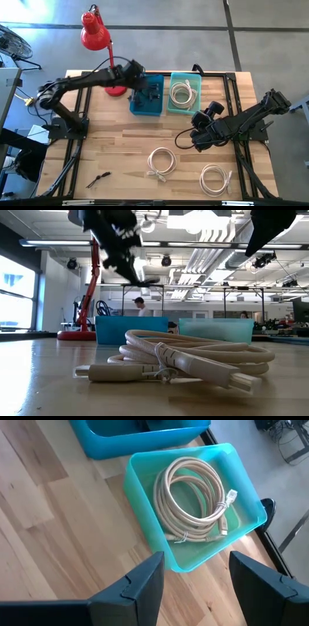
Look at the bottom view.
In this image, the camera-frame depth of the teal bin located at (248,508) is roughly 17.0 in.
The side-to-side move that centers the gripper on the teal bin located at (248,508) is 5.5 in to the right.
